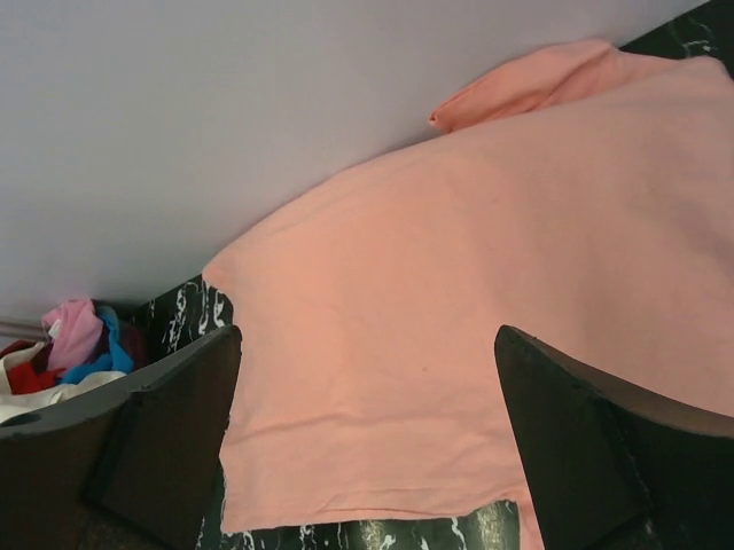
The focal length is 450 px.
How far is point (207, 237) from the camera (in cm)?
66.0
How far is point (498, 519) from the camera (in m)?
0.393
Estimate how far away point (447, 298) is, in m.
0.472
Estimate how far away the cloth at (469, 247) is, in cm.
43.6
